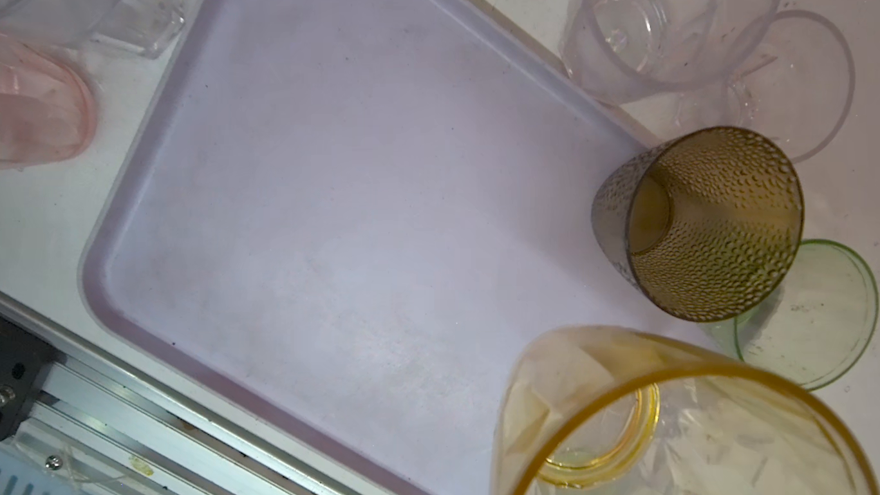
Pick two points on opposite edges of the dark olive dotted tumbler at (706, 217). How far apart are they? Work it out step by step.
Physical span ≈ 8.2 cm
Endpoints: (646, 152), (774, 290)
Span in the image = √((774 - 646)² + (290 - 152)²) = 188 px
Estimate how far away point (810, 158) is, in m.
0.279
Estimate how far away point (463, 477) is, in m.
0.309
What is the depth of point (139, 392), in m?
0.289
